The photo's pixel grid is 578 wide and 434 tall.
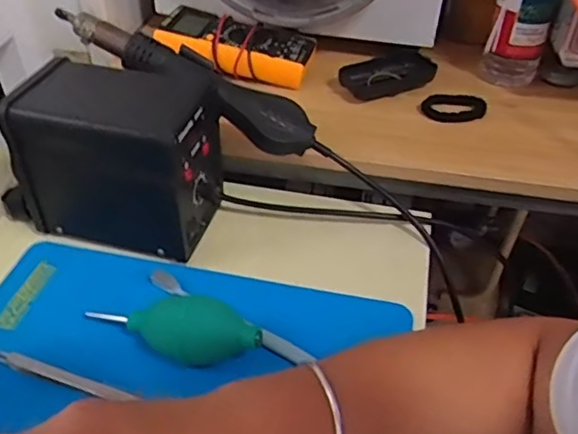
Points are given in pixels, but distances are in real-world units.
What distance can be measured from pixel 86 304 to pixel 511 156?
0.436 m

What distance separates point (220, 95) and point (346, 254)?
193 millimetres

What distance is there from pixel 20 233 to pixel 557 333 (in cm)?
46.9

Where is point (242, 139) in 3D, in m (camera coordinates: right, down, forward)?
(-0.045, -0.074, 0.563)

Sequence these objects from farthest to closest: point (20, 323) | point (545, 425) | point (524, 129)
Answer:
1. point (524, 129)
2. point (20, 323)
3. point (545, 425)

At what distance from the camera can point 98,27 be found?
53.0 cm

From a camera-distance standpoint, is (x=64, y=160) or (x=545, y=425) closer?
(x=545, y=425)

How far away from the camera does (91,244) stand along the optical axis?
0.535 meters

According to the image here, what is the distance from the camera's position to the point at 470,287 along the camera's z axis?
1152mm

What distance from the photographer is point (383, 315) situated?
19.42 inches

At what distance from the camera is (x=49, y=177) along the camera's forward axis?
48.8 centimetres

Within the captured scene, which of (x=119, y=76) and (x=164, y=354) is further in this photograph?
(x=119, y=76)

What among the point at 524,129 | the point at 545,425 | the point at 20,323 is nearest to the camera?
the point at 545,425

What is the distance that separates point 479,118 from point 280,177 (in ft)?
0.748

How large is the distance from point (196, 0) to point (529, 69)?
403 mm

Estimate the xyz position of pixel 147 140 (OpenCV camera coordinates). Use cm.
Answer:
(-10.7, -5.8, 44.1)

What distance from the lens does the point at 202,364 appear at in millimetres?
431

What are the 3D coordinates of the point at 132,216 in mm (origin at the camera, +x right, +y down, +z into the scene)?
(-133, 0, 497)

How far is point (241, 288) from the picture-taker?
0.513 meters

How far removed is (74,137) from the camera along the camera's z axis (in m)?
0.455

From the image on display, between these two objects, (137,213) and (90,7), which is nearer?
(137,213)

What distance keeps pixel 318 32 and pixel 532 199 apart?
314 mm

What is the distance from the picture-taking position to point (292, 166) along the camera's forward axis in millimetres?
597
